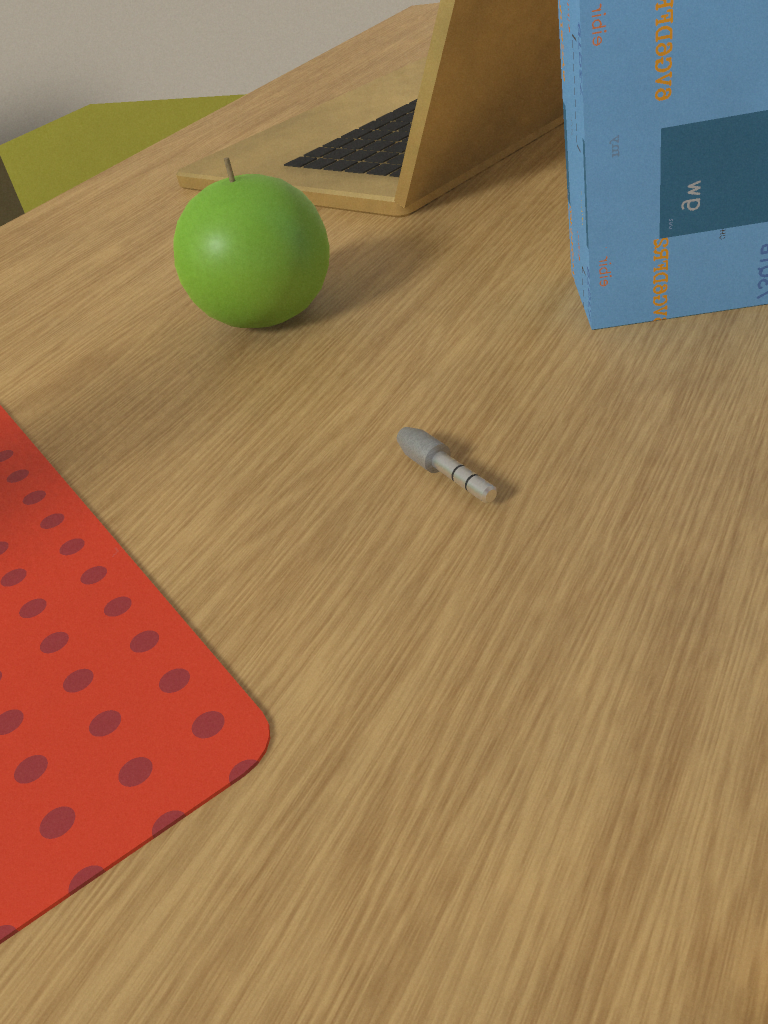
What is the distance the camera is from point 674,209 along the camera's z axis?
0.34 meters

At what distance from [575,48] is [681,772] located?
0.832 feet

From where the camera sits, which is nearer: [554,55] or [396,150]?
[554,55]

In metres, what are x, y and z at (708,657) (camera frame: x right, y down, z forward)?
(0.083, 0.037, 0.228)

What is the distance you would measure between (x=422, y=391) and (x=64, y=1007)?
0.799 feet

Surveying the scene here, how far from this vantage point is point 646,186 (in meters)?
0.34

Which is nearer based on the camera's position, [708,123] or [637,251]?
[708,123]

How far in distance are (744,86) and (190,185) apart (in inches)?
16.53

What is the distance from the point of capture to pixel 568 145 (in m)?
0.37

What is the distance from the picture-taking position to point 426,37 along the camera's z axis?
36.01 inches

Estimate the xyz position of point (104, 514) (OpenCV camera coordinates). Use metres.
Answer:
(-0.103, 0.001, 0.328)

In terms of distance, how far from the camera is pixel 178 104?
17.439 feet

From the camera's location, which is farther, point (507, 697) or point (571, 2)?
point (571, 2)

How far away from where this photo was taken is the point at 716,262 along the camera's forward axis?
13.87 inches

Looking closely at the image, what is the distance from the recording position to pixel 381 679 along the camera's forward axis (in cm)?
24.2

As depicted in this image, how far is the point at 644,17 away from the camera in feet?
0.98

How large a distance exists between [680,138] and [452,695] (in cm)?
22.4
